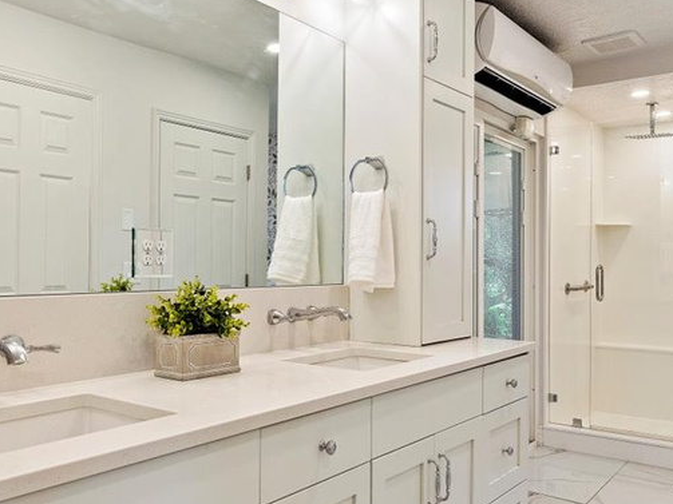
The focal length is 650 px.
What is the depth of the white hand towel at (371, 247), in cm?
231.4
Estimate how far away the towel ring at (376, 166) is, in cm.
237.3
